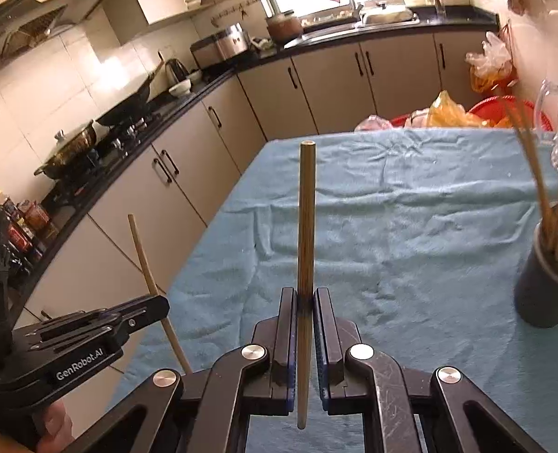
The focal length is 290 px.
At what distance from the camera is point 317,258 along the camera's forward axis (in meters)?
0.361

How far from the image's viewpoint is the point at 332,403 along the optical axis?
6.0cm

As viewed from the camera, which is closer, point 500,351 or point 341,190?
point 500,351

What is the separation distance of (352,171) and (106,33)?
173.5cm

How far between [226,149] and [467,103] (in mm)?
1281

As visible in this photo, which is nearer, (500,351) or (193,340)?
(500,351)

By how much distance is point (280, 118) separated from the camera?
1.622 m

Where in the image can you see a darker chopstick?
(306, 221)

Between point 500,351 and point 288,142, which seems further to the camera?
point 288,142

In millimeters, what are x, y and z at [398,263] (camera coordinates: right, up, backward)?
(139, -44, -309)

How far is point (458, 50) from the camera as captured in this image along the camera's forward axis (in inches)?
36.58

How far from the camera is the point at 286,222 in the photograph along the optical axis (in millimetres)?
428

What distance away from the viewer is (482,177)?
34.2cm

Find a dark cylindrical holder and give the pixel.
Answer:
(556, 286)

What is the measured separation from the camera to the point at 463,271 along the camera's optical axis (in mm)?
266

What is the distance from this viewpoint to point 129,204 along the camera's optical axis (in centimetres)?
96.2

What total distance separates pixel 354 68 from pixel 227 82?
2.248 feet

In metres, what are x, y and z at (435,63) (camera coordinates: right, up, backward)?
(0.725, 0.774, -1.035)

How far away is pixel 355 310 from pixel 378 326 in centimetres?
3.3
